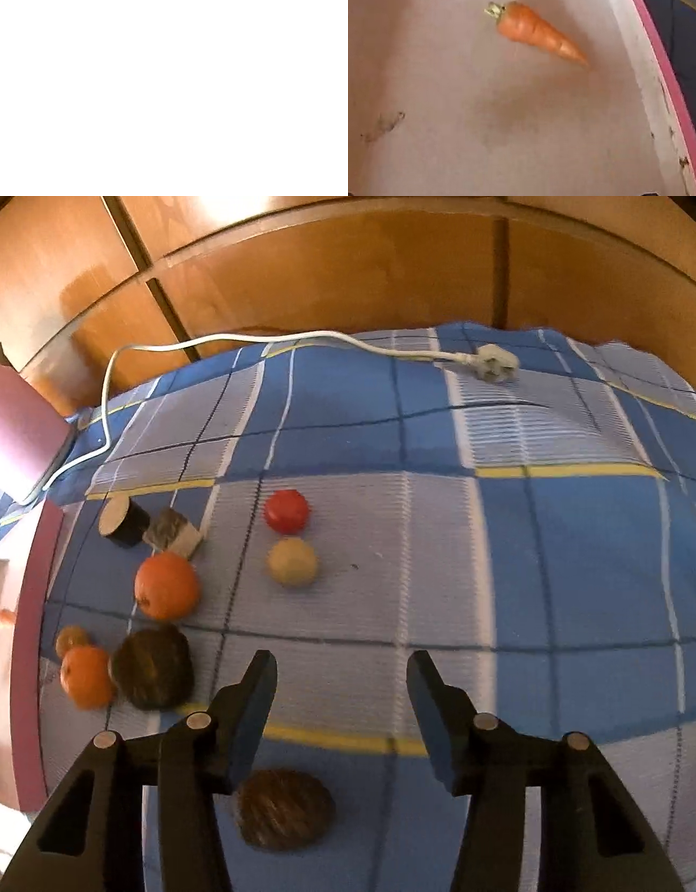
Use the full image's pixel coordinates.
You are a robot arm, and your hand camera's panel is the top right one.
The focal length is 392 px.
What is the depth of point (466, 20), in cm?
23.8
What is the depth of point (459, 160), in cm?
17.4
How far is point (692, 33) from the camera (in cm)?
28.6
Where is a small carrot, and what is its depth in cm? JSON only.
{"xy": [538, 32], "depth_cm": 22.1}
